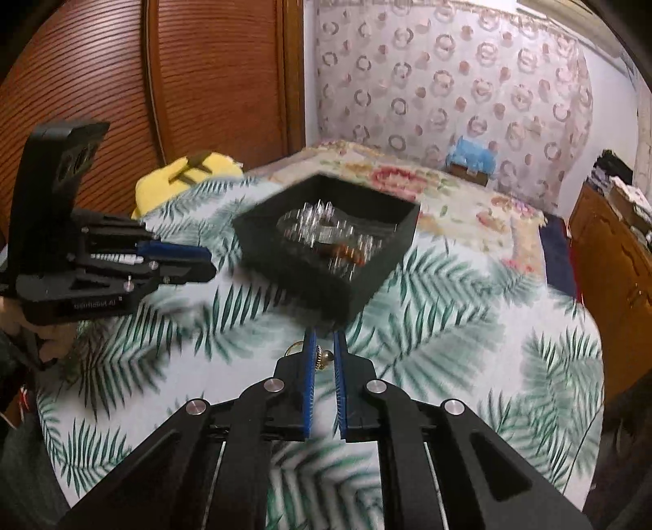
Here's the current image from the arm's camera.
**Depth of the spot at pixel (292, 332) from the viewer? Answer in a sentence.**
From the viewpoint of this photo, the spot at pixel (292, 332) is 193 mm away.

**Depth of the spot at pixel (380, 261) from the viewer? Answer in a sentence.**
From the viewpoint of this photo, the spot at pixel (380, 261) is 186 mm away.

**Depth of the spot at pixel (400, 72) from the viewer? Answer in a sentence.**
From the viewpoint of this photo, the spot at pixel (400, 72) is 1390 mm away.

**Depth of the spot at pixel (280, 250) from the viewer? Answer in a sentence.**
From the viewpoint of this photo, the spot at pixel (280, 250) is 185 mm away.

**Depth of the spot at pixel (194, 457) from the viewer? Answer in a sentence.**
From the viewpoint of this photo, the spot at pixel (194, 457) is 48 mm away.

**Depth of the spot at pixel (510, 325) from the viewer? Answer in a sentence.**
From the viewpoint of this photo, the spot at pixel (510, 325) is 184 mm away.

